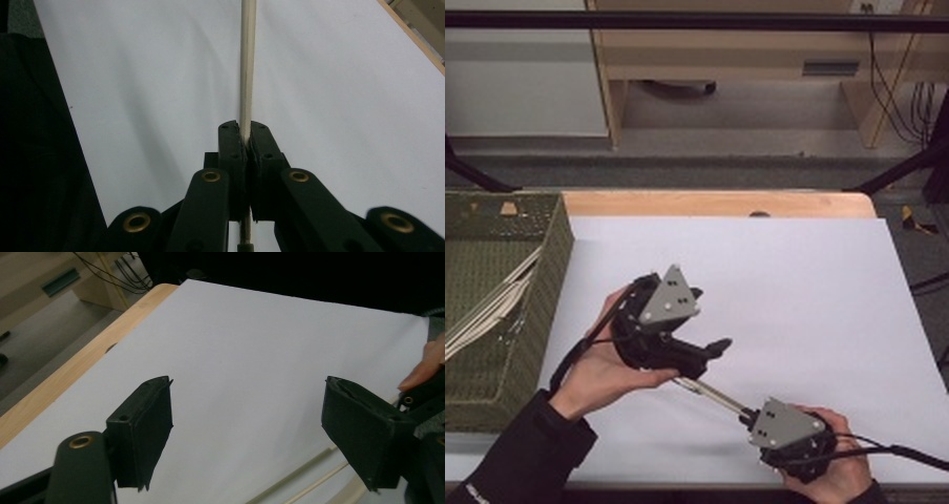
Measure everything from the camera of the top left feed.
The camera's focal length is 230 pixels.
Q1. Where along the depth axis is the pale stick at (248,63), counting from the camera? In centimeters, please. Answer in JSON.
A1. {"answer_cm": 8.7}

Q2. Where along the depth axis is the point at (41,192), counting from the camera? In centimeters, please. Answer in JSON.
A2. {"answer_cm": 20.4}

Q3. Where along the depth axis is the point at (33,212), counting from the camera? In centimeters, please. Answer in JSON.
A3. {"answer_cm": 19.5}

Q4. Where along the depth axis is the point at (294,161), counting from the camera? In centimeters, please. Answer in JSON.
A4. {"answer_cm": 19.0}

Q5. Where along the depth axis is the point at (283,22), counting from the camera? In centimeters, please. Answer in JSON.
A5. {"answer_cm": 27.2}

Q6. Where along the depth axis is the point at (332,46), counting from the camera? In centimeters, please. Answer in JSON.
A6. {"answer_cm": 28.4}

